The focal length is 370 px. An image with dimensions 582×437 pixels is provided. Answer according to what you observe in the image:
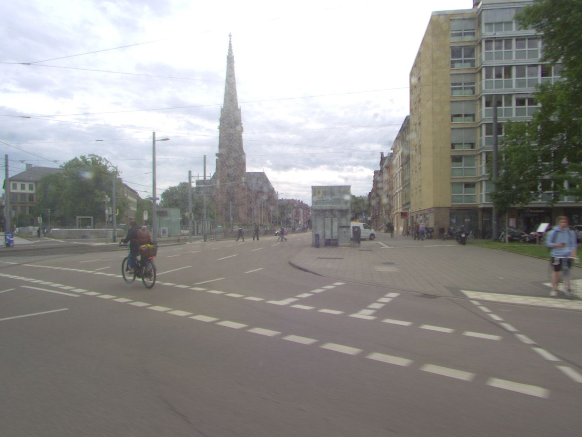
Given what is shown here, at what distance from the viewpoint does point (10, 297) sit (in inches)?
336

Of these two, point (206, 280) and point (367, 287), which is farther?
point (206, 280)

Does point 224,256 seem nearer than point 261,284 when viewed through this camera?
No

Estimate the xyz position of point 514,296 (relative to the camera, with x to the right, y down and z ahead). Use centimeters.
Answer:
(524, 177, 838)

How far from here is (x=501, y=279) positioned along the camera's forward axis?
10.7 m

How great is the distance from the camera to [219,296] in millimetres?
8548

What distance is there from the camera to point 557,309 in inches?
284

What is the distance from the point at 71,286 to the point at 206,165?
3291 cm

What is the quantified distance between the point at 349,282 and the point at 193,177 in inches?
1208

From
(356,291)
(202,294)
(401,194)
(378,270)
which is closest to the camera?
(202,294)

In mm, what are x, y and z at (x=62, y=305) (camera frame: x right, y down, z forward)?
(-4505, 1659, 7698)

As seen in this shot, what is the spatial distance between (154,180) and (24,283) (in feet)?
72.4

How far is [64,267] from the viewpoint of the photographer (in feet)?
49.0

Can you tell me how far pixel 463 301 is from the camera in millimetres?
8079

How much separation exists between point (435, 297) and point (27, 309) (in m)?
8.48

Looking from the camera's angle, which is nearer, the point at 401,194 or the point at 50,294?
the point at 50,294

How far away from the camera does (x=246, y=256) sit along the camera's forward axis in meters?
20.0

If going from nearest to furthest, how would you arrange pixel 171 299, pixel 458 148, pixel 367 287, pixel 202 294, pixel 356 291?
pixel 171 299 < pixel 202 294 < pixel 356 291 < pixel 367 287 < pixel 458 148

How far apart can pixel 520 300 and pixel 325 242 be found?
22174 mm

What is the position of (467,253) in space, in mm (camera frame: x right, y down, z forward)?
(9112, 1740, 18636)

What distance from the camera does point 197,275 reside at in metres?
12.2

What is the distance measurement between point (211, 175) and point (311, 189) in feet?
48.7

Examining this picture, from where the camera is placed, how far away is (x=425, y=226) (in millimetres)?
42477
